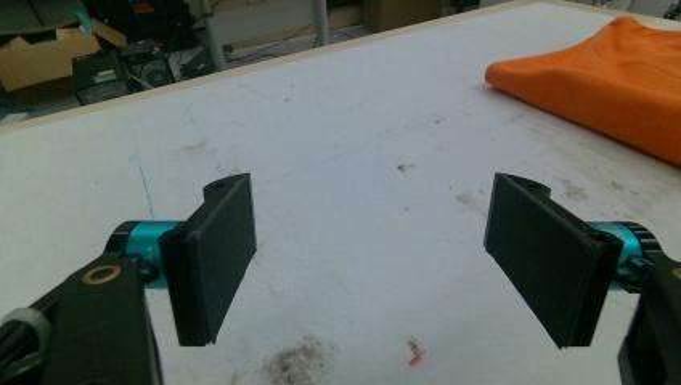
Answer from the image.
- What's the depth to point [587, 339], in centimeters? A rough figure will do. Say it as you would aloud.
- Seven centimetres.
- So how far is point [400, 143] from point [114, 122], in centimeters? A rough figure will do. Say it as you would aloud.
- Twenty-seven centimetres.
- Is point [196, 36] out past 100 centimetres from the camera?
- Yes.
